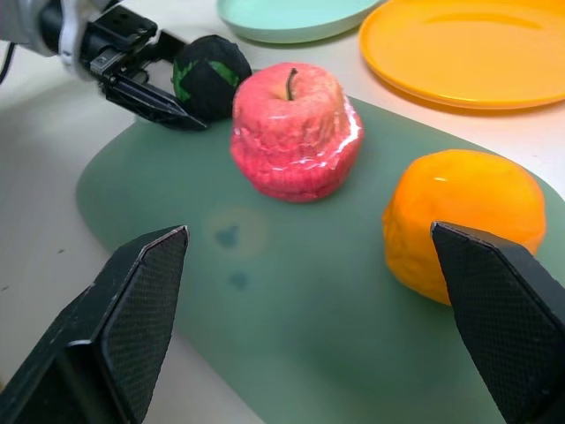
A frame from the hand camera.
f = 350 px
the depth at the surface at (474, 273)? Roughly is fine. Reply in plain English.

The surface at (474, 273) sits 80 millimetres from the camera.

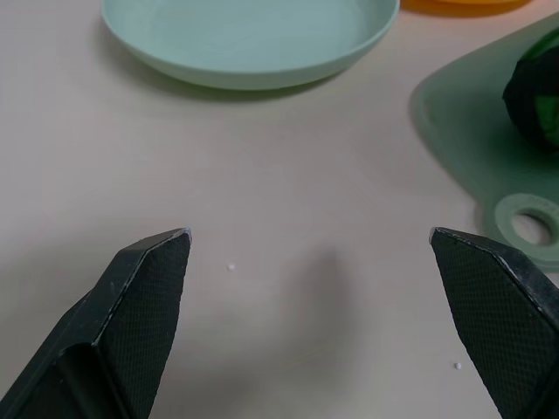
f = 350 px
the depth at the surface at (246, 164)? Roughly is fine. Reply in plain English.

The surface at (246, 164) sits 168 millimetres from the camera.

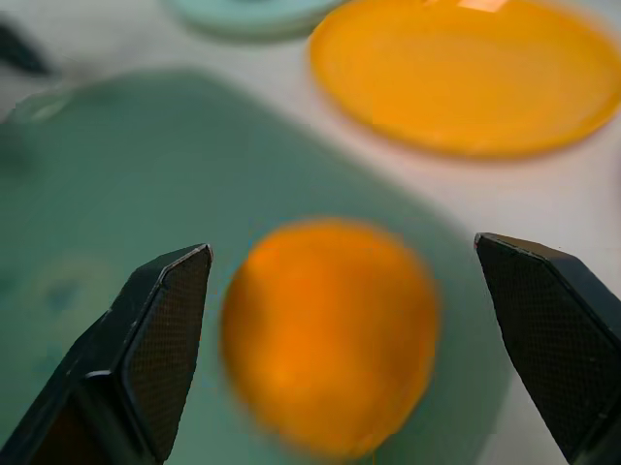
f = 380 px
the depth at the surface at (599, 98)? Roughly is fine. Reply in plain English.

The surface at (599, 98) sits 230 millimetres from the camera.

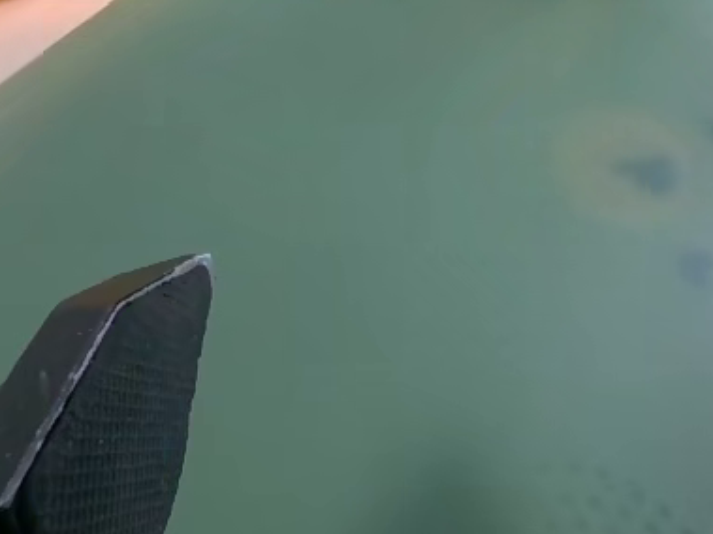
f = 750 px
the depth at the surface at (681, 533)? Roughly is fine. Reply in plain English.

The surface at (681, 533) sits 126 millimetres from the camera.

